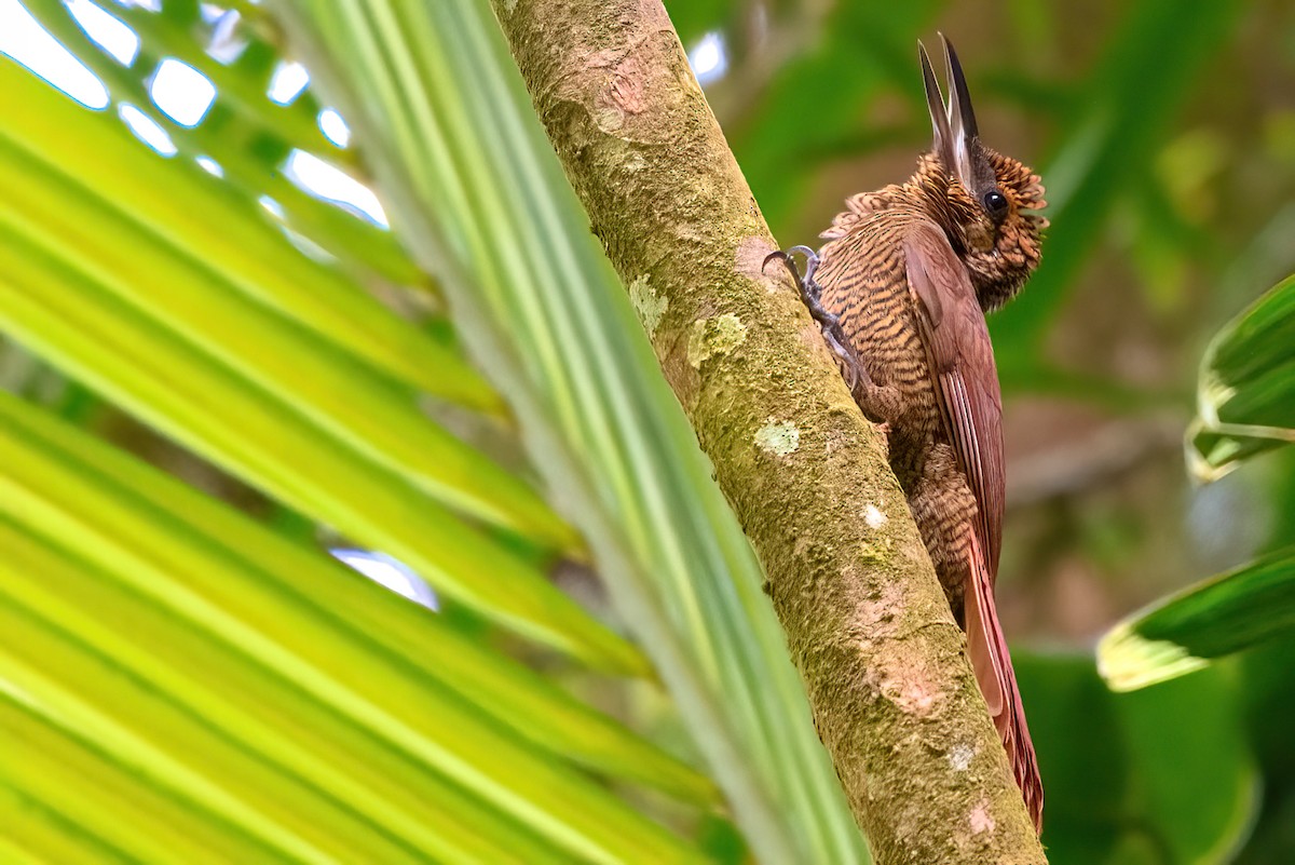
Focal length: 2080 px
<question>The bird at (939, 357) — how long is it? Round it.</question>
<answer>The span of the bird at (939, 357) along its longest direction is 25 cm.</answer>
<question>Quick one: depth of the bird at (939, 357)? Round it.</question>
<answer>From the lens, the bird at (939, 357) is about 65 cm away.</answer>
